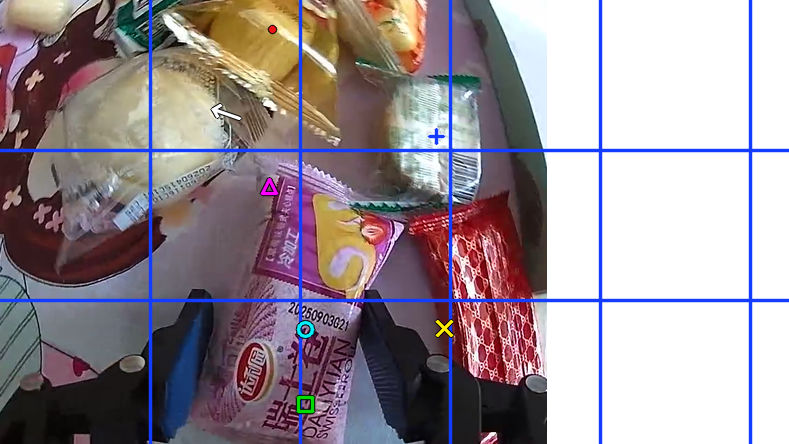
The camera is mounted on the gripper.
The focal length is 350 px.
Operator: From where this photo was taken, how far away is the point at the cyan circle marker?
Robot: approximately 98 millimeters
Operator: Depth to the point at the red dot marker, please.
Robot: approximately 110 millimeters
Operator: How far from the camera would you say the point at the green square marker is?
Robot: approximately 93 millimeters
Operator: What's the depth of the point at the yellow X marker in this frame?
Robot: approximately 126 millimeters
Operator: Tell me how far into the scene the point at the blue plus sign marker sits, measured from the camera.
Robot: approximately 130 millimeters
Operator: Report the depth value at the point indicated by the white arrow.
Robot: approximately 116 millimeters
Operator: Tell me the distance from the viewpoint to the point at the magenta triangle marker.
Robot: approximately 119 millimeters
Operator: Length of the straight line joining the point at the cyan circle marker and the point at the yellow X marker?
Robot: approximately 67 millimeters
